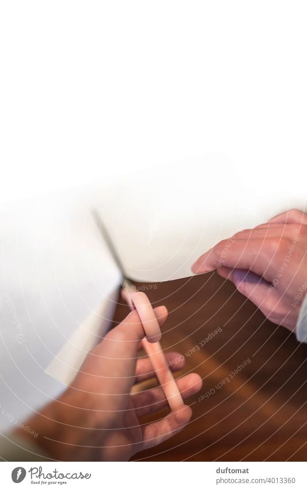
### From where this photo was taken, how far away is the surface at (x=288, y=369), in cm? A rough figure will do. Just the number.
70

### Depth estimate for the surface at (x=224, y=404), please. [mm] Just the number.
688

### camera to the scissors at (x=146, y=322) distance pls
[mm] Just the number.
684

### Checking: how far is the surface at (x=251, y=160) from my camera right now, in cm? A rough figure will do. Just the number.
70

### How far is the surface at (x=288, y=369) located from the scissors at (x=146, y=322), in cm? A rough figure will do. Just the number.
13

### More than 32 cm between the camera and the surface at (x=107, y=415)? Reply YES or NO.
YES.

